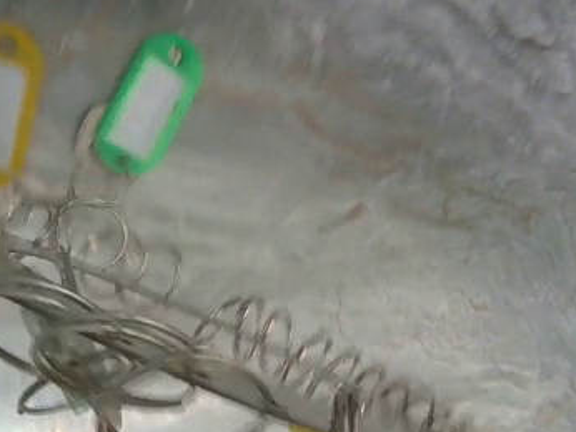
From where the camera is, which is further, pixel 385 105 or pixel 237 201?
pixel 385 105

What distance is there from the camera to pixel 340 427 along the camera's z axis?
3.44 inches

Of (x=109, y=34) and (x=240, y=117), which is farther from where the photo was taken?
(x=240, y=117)

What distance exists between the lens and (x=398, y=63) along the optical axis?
0.264 meters

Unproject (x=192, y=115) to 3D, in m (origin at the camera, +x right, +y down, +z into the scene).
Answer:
(-0.032, -0.034, 0.230)

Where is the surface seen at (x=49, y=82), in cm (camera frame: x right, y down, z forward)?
(-7.3, -4.0, 20.8)

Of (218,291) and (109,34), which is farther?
(218,291)

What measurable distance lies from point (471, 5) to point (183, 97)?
13.2 cm

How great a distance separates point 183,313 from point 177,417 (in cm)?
4.0

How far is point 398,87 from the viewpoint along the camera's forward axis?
266 mm

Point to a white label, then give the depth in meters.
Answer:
(150, 102), 0.222 meters

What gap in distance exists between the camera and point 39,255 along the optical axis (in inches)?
8.35

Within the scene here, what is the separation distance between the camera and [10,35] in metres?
0.202

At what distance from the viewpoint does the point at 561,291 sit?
32.9 cm

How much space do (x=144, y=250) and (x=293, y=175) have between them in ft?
0.204

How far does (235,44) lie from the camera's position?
9.18 inches

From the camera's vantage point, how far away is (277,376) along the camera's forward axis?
0.847 ft

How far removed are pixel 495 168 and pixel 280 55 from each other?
117 mm
